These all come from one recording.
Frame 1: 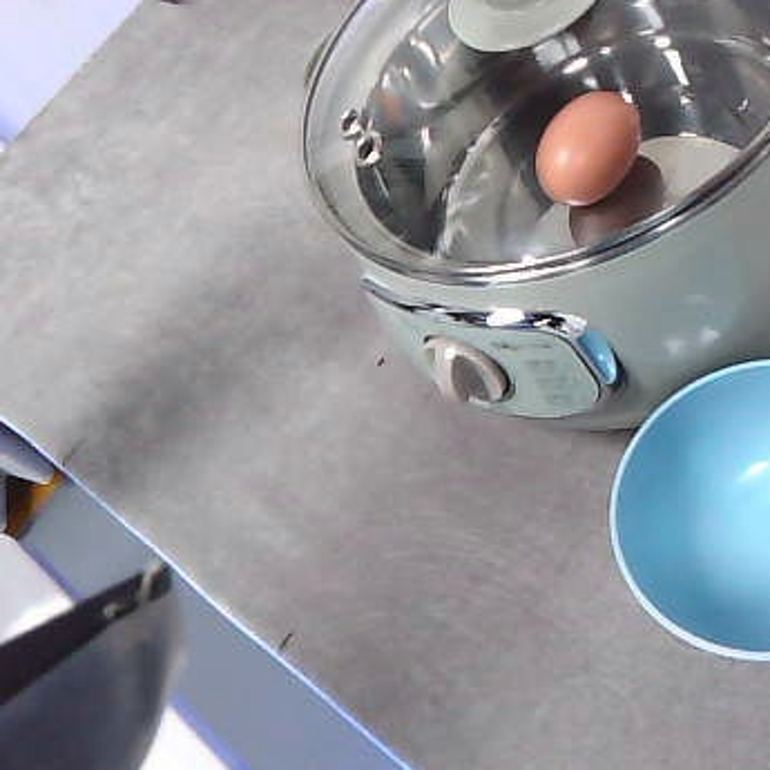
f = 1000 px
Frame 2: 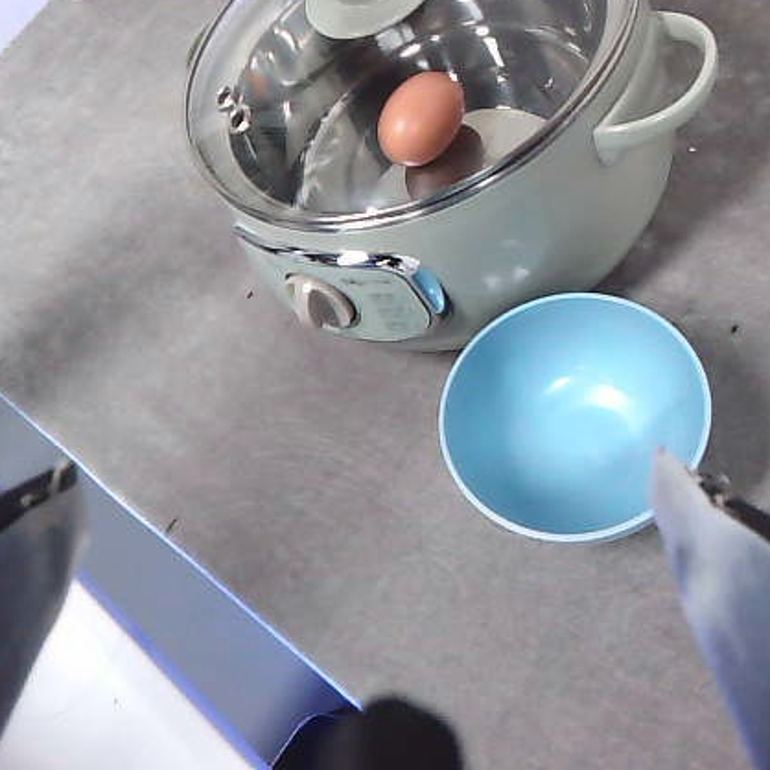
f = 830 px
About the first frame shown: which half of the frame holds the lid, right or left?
Right.

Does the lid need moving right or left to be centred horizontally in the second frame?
Left.

